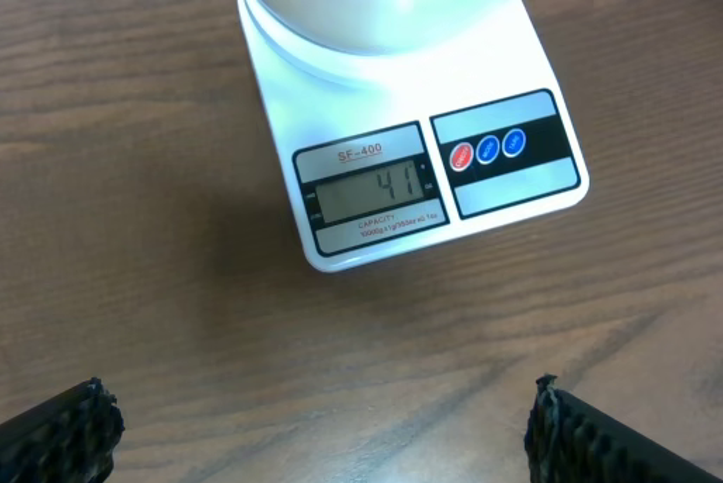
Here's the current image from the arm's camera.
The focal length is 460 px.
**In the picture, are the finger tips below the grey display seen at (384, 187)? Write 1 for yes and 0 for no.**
1.

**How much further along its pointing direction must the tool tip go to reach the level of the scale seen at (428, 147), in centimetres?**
The approach-axis offset between the TCP and the scale seen at (428, 147) is 16.0 centimetres.

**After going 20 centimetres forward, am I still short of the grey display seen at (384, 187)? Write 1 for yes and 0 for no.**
0

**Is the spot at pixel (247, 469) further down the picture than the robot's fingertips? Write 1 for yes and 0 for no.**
1.

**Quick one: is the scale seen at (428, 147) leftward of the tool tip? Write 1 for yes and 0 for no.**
0

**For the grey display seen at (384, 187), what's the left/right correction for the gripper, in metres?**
The left-right offset of the grey display seen at (384, 187) with respect to the end effector is 0.029 metres to the right.

